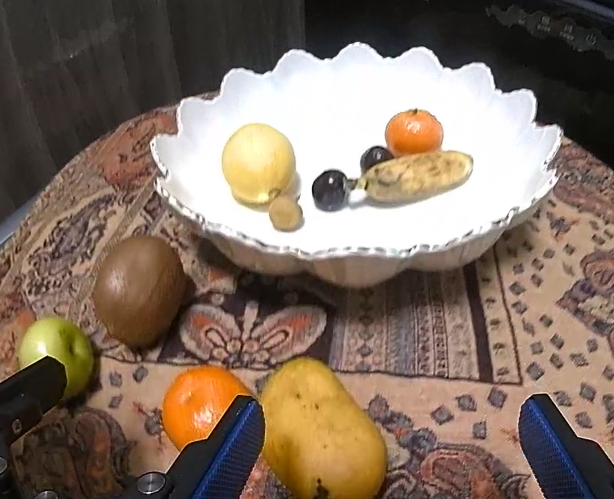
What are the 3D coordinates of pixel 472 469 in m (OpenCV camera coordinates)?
(0.073, 0.101, 0.156)

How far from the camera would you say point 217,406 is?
16.4 cm

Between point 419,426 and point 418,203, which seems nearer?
point 419,426

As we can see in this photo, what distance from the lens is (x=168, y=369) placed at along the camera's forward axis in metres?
0.22

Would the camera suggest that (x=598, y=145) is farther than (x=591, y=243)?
Yes

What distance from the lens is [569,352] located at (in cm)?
18.9

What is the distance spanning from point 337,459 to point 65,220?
0.33 m

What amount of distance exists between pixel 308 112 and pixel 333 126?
0.03 meters

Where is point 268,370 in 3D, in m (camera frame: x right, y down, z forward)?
(-0.022, 0.064, 0.212)

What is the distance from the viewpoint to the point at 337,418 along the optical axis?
155 mm

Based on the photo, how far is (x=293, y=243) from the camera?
0.27 metres

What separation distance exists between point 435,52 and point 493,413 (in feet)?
1.54

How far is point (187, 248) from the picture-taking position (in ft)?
0.93

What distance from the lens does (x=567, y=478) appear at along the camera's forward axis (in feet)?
0.22

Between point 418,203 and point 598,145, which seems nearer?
point 418,203

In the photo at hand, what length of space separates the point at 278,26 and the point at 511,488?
716 millimetres

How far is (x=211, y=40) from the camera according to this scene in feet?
1.86

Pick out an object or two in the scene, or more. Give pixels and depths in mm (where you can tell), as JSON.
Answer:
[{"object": "yellow mango", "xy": [322, 432], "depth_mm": 149}, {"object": "tangerine", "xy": [197, 406], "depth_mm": 164}, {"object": "green apple", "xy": [55, 351]}, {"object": "brown kiwi", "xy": [141, 290], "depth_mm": 207}, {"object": "white scalloped bowl", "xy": [516, 145], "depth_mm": 267}]
